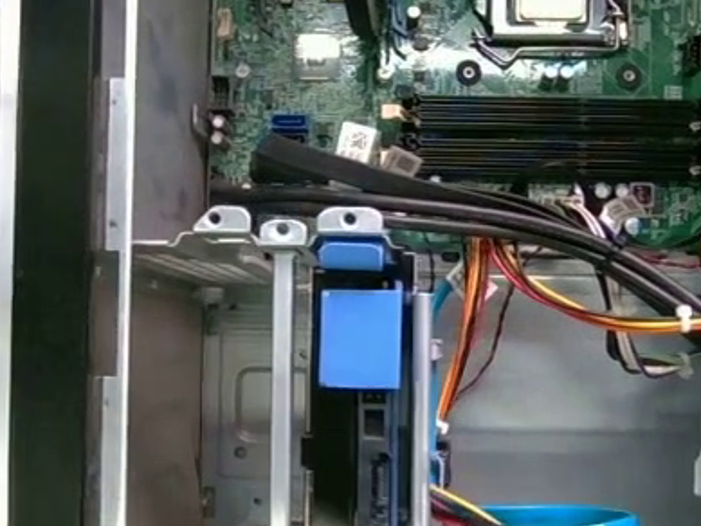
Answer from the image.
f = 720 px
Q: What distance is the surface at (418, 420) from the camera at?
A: 197 mm.
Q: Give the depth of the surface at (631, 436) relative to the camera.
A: 332 mm.
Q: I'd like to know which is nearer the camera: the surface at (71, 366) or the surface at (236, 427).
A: The surface at (71, 366).
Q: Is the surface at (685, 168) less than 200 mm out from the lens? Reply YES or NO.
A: NO.
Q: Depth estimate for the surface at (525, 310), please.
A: 344 mm.
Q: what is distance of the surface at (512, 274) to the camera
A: 269 mm.
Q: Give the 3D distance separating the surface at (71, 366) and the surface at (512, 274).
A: 161 mm.
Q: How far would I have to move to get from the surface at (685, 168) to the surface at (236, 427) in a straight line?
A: 244 mm.
